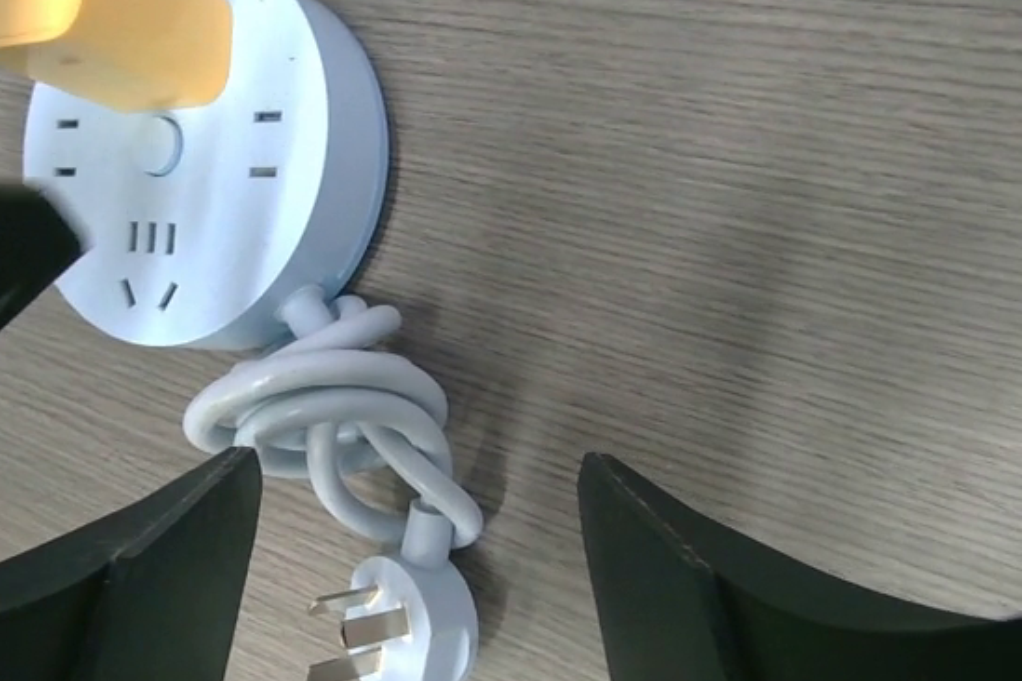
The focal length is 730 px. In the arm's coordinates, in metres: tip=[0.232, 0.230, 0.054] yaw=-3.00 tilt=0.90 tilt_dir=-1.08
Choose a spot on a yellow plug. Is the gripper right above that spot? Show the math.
Yellow plug: pixel (101, 21)
Going straight down, the gripper lands at: (452, 458)
Error right in the picture ≈ -0.052 m
Error up in the picture ≈ 0.088 m
Picture right, in the arm's axes = (cos(yaw), sin(yaw)) = (cos(-3.00), sin(-3.00)) = (-0.990, -0.141)
Picture up, in the arm's axes = (-sin(yaw), cos(yaw)) = (0.141, -0.990)
Move = error right × picture right + error up × picture up = -0.052 × (-0.990, -0.141) + 0.088 × (0.141, -0.990) = (0.064, -0.080) m
Goal = tip + move = (0.232, 0.230) + (0.064, -0.080) = (0.296, 0.150) m
Distance to move = √(0.064² + (-0.080)²) = 0.102 m
Lined up (within 0.02 m)? 0.102 ≥ 0.02, so no
